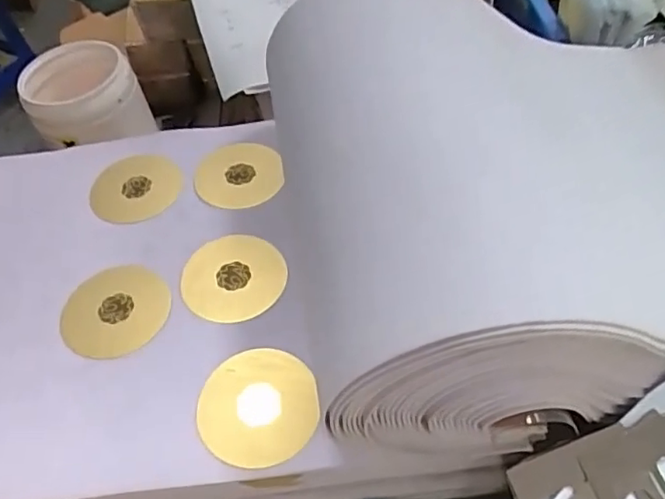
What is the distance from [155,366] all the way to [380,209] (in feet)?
0.788

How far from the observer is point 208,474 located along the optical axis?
0.898ft

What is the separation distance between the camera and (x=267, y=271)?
0.342 meters

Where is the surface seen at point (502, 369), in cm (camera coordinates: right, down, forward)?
(6.4, 4.5, 22.2)

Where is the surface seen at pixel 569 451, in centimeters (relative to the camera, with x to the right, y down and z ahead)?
(11.0, 9.4, 27.6)

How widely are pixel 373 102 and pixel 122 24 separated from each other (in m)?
0.464

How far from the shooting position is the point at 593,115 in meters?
0.429

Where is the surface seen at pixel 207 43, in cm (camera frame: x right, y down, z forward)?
(-11.4, -18.8, 54.3)

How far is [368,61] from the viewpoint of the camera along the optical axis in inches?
15.28

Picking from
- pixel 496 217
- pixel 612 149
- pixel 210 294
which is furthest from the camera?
pixel 496 217

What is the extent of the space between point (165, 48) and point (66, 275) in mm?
310

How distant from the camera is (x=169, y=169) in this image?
39.8 centimetres

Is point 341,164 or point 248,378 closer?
point 248,378

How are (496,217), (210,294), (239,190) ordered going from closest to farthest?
1. (210,294)
2. (239,190)
3. (496,217)

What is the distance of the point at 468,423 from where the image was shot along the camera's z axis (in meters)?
0.246

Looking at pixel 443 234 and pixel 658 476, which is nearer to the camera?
pixel 658 476

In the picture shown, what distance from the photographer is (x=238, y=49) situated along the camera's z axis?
51.6 centimetres

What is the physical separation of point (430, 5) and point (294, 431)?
25.1 cm

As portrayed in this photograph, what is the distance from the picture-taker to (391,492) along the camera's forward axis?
300mm

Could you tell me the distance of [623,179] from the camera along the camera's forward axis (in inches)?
17.81

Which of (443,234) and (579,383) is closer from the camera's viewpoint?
(579,383)

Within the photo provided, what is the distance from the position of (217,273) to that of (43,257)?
4.29 inches

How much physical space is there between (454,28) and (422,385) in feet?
0.798
